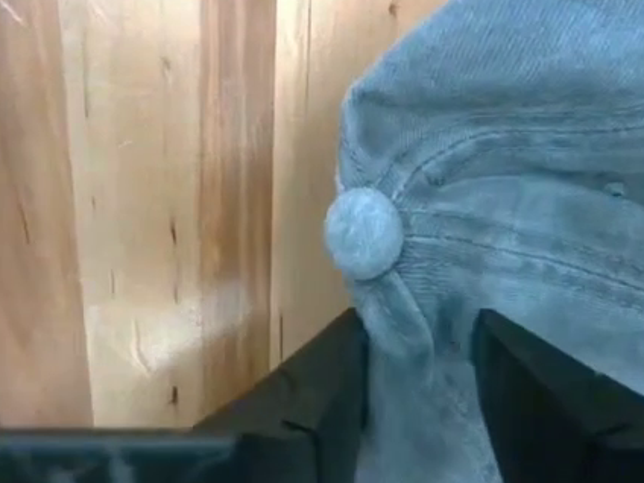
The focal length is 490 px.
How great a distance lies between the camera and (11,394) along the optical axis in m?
0.122

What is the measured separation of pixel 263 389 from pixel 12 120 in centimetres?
8.2

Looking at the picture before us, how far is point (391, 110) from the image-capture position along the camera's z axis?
0.323ft

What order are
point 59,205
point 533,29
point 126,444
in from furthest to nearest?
point 59,205
point 533,29
point 126,444

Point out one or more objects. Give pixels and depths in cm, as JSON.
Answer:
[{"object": "crown cloth", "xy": [421, 375], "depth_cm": 9.8}, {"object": "top button", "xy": [362, 231], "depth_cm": 9.3}]

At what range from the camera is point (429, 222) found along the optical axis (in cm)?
9.9

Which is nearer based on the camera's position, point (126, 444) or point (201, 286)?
point (126, 444)

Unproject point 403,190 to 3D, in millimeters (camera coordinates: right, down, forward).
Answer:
(17, -10, 99)

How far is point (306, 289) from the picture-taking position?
0.462ft

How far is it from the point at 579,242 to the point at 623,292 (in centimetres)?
1.6

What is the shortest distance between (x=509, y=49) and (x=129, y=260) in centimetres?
9.7

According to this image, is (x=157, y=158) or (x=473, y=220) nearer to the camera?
(x=473, y=220)

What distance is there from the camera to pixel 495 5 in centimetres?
9.2

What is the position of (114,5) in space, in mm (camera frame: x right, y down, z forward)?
(-43, -50, 110)

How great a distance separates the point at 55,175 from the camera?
4.50 inches

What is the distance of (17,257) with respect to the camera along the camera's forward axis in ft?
0.379

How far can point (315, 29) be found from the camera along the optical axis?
0.125 m

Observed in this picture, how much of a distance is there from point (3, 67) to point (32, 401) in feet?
0.246
